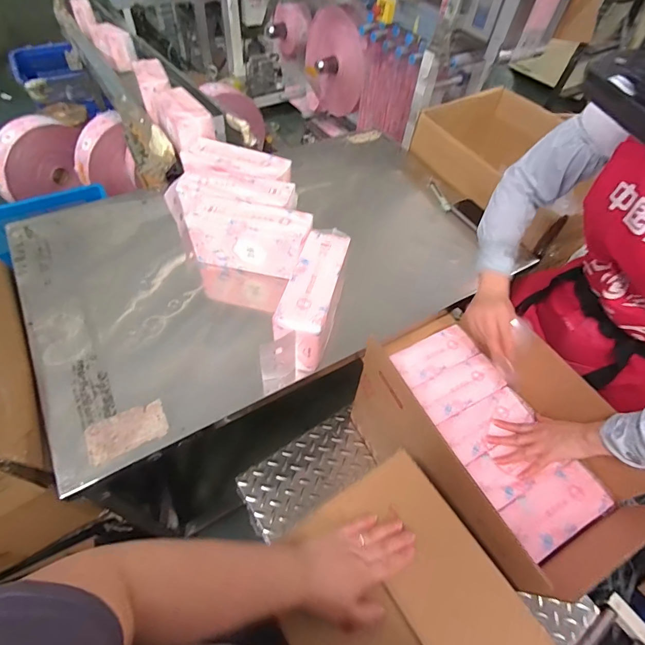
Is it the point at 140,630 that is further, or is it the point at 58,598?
the point at 140,630

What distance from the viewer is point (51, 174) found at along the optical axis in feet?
6.712

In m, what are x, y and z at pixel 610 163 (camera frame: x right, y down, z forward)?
(0.425, -0.234, 0.572)

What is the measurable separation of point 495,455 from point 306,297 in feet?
1.527

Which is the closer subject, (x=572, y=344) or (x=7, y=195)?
(x=572, y=344)

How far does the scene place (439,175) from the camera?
118.2 centimetres

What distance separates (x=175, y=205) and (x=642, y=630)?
4.552ft

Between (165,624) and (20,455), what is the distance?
440 millimetres

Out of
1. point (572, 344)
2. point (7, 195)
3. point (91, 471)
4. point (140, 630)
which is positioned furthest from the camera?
point (7, 195)

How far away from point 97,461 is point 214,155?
0.727 m

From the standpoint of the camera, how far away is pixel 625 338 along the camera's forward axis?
63.3 cm

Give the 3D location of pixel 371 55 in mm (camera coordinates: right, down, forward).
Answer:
(247, -1357, 1973)

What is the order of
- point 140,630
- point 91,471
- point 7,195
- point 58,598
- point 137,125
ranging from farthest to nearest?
1. point 7,195
2. point 137,125
3. point 91,471
4. point 140,630
5. point 58,598

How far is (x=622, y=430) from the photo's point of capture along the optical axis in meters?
0.592

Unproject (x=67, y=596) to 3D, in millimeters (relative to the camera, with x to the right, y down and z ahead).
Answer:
(-179, 193, 273)

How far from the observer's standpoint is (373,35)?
187.9 cm

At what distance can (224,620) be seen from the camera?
384 millimetres

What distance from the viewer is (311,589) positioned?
43.9 centimetres

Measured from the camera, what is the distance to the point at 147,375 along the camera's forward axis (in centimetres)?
74.1

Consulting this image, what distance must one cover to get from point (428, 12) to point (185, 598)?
2006 millimetres

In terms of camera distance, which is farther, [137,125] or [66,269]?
[137,125]

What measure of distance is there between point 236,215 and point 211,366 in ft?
1.081

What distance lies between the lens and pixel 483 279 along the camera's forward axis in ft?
2.401
